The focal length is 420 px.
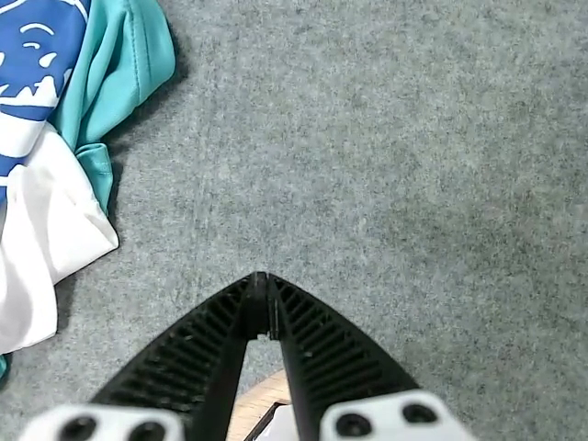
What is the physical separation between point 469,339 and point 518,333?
26mm

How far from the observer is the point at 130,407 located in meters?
0.08

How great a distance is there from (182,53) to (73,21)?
0.210 feet

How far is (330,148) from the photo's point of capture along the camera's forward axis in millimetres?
253

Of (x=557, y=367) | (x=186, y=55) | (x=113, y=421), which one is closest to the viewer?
(x=113, y=421)

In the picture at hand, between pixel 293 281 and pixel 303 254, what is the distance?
0.02m

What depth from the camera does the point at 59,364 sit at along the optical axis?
26.3cm

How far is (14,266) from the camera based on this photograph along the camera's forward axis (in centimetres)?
24.7

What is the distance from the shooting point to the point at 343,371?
0.09 meters

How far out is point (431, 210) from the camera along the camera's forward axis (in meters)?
0.24

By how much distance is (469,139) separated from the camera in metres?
0.24

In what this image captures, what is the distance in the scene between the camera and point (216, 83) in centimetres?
26.5

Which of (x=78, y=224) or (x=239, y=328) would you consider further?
(x=78, y=224)

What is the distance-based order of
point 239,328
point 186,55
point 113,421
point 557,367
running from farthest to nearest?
1. point 186,55
2. point 557,367
3. point 239,328
4. point 113,421

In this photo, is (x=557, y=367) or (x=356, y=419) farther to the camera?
(x=557, y=367)

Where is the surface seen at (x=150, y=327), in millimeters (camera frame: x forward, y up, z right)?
(258, -68, -82)

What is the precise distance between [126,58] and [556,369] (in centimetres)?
29.5

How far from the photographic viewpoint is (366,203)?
0.812 ft

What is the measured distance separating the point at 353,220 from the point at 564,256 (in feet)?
0.39

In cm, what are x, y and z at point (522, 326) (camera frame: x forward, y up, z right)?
(23.2, -6.1, 13.2)

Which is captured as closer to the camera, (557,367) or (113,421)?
(113,421)

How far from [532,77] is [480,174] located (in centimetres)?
6.4

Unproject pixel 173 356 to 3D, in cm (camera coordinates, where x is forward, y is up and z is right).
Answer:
(9.4, -3.2, -2.5)
